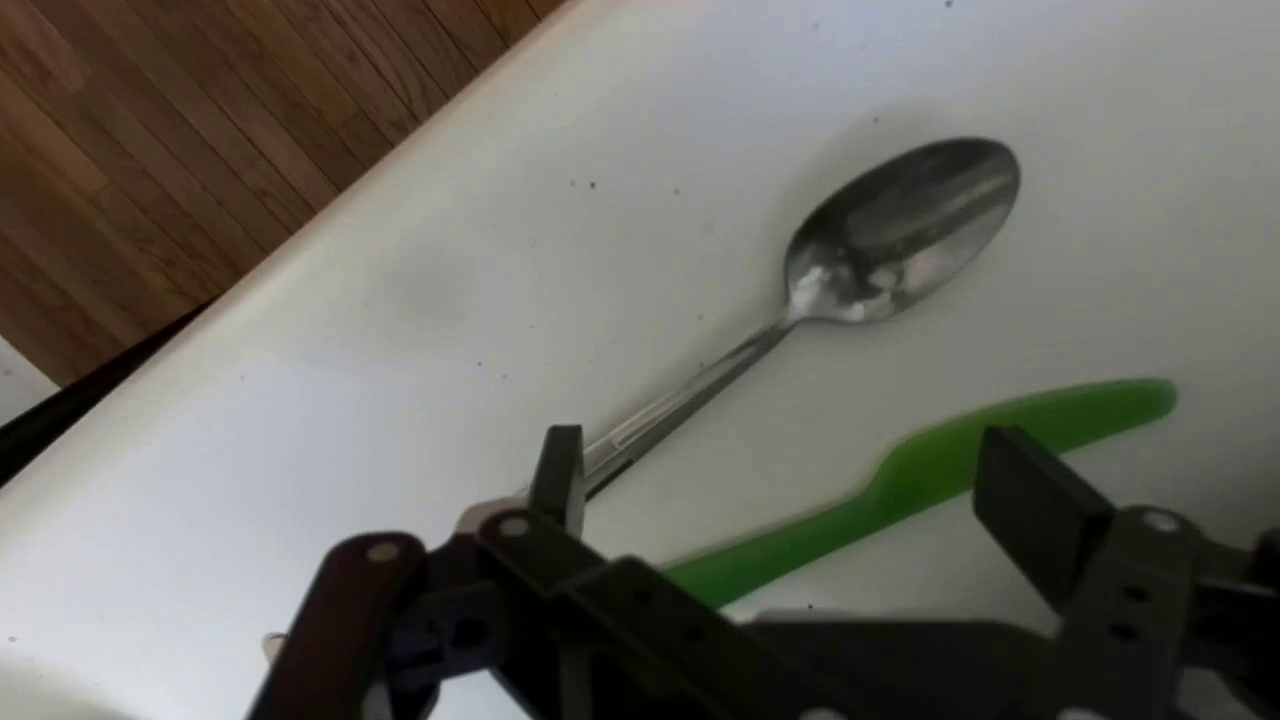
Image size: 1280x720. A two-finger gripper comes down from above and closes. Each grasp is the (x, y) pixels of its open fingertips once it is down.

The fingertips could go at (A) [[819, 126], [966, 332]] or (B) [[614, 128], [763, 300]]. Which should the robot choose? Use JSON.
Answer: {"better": "A", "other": "misses"}

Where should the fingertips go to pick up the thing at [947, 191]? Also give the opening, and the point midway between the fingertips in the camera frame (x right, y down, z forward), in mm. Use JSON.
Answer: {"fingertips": [[820, 150], [957, 318]], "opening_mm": 55, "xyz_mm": [59, -30, 175]}

